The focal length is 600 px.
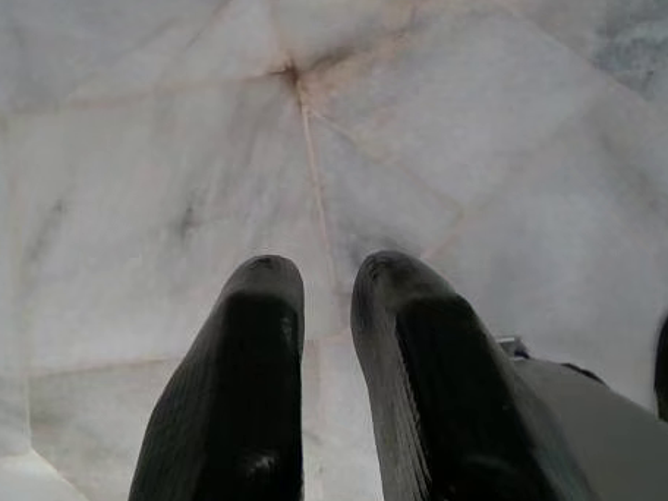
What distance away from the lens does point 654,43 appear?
0.710 meters

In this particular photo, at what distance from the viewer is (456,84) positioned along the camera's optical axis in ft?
2.320

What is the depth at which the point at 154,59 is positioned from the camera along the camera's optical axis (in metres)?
0.718

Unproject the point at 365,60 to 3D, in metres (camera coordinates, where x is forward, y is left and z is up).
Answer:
(0.711, -0.037, 0.227)

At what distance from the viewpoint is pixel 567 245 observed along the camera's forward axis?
2.264 feet

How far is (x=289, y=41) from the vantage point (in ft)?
2.346

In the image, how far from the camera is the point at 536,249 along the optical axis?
0.690 m

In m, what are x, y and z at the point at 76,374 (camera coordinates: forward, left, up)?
(0.693, 0.308, -0.149)

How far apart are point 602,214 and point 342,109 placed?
1.043 ft

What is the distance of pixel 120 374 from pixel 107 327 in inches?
2.27

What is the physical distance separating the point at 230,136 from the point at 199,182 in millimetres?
66

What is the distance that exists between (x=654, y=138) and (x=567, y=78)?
4.59 inches

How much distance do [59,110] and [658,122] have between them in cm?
71.2

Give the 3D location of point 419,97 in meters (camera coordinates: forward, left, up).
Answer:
(0.706, -0.100, 0.180)

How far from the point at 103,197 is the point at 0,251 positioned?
14.7 centimetres

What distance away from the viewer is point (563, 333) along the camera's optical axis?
68.2 cm

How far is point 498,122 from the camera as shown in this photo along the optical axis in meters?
0.703

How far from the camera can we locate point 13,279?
0.702 m
